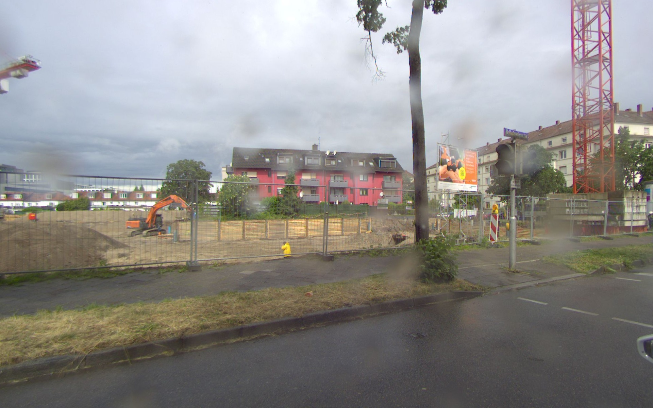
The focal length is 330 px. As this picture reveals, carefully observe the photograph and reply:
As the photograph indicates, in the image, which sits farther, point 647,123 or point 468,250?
point 647,123

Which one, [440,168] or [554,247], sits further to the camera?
[440,168]

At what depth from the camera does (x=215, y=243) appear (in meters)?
33.7

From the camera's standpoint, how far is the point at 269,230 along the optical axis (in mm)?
44731

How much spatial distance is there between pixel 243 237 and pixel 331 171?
28295 mm

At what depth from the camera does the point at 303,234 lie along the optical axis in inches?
1853

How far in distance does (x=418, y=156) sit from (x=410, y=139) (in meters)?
0.38

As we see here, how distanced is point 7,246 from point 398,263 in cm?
2773

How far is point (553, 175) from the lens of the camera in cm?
4353

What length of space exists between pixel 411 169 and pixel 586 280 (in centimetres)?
473

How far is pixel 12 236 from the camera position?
22964mm

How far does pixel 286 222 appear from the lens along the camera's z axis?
46.1m

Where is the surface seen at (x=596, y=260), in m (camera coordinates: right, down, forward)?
(7.31, 1.42, 9.15)

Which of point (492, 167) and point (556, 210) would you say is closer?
point (492, 167)

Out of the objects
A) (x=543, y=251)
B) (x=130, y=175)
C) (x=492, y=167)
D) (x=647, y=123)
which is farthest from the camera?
(x=647, y=123)

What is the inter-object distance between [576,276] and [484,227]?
5197 mm

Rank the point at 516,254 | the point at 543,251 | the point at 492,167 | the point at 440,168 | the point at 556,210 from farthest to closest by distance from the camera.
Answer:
1. the point at 556,210
2. the point at 440,168
3. the point at 543,251
4. the point at 516,254
5. the point at 492,167

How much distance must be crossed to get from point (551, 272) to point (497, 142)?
11.1 feet

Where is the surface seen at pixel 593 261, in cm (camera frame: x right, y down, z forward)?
(720, 144, 912)

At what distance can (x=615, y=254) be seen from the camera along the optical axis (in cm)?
1048

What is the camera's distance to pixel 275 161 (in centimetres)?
6229

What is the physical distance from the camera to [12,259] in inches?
847

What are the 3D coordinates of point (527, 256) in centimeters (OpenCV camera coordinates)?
(589, 142, 992)
